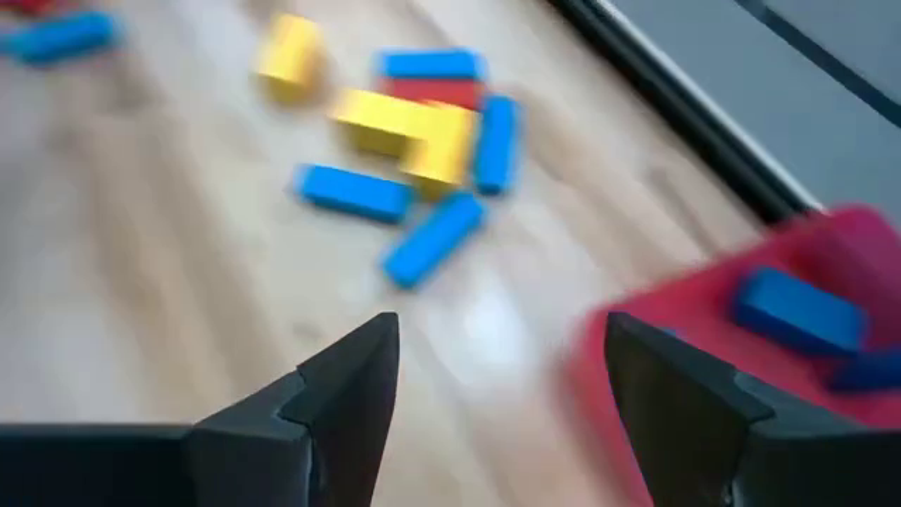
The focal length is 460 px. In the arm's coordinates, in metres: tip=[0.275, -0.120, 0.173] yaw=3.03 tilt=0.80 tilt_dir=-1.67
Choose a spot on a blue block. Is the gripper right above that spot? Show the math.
Blue block: at (430, 244)
Spot straight below the gripper: (480, 414)
Error right in the image ≈ -0.030 m
Error up in the image ≈ 0.101 m
Image right, in the arm's axes = (cos(yaw), sin(yaw)) = (cos(3.03), sin(3.03)) = (-0.994, 0.111)
Image up, in the arm's axes = (-sin(yaw), cos(yaw)) = (-0.111, -0.994)
Move = error right · image right + error up · image up = -0.030 · (-0.994, 0.111) + 0.101 · (-0.111, -0.994) = (0.019, -0.104) m
New position = tip + move = (0.275, -0.120) + (0.019, -0.104) = (0.294, -0.224) m
Distance to move = √(0.019² + (-0.104)²) = 0.106 m
Lined up (within 0.02 m)? 0.106 ≥ 0.02, so no
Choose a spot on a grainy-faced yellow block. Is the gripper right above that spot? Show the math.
Grainy-faced yellow block: at (380, 119)
Spot straight below the gripper: (480, 414)
Error right in the image ≈ -0.065 m
Error up in the image ≈ 0.188 m
Image right, in the arm's axes = (cos(yaw), sin(yaw)) = (cos(3.03), sin(3.03)) = (-0.994, 0.111)
Image up, in the arm's axes = (-sin(yaw), cos(yaw)) = (-0.111, -0.994)
Move = error right · image right + error up · image up = -0.065 · (-0.994, 0.111) + 0.188 · (-0.111, -0.994) = (0.044, -0.194) m
New position = tip + move = (0.275, -0.120) + (0.044, -0.194) = (0.319, -0.314) m
Distance to move = √(0.044² + (-0.194)²) = 0.199 m
Lined up (within 0.02 m)? 0.199 ≥ 0.02, so no
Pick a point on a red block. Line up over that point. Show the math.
Red block: at (458, 92)
Spot straight below the gripper: (480, 414)
Error right in the image ≈ -0.012 m
Error up in the image ≈ 0.225 m
Image right, in the arm's axes = (cos(yaw), sin(yaw)) = (cos(3.03), sin(3.03)) = (-0.994, 0.111)
Image up, in the arm's axes = (-sin(yaw), cos(yaw)) = (-0.111, -0.994)
Move = error right · image right + error up · image up = -0.012 · (-0.994, 0.111) + 0.225 · (-0.111, -0.994) = (-0.013, -0.225) m
New position = tip + move = (0.275, -0.120) + (-0.013, -0.225) = (0.262, -0.345) m
Distance to move = √((-0.013)² + (-0.225)²) = 0.225 m
Lined up already (within 0.02 m)? 0.225 ≥ 0.02, so no
